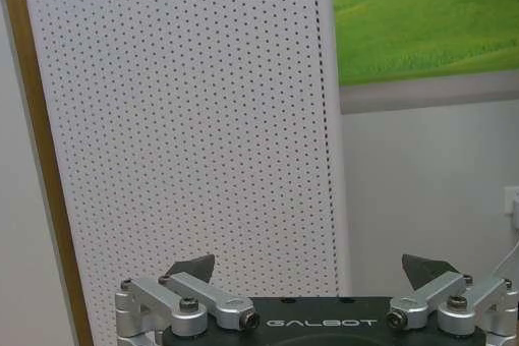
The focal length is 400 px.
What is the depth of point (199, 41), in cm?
68.6
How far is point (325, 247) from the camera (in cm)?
73.8
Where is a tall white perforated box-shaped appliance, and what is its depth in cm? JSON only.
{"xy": [183, 38], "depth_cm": 68.8}
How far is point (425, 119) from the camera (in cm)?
117.4
